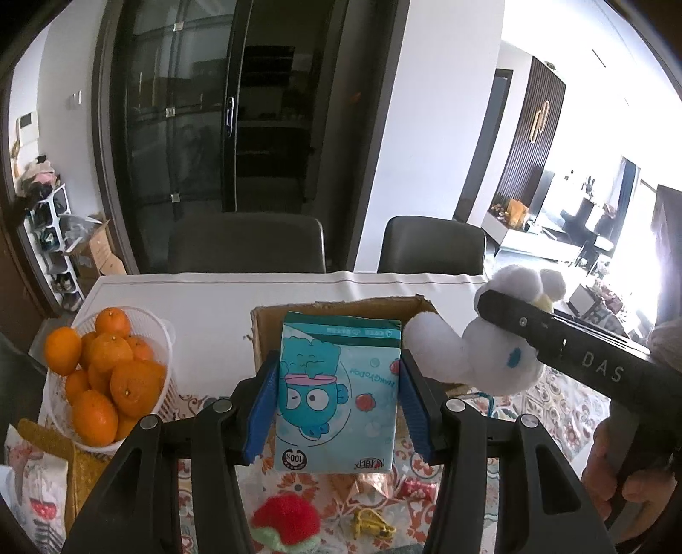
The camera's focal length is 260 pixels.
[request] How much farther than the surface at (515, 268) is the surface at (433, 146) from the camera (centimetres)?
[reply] 108
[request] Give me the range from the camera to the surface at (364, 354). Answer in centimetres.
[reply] 11
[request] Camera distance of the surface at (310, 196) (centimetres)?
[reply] 157
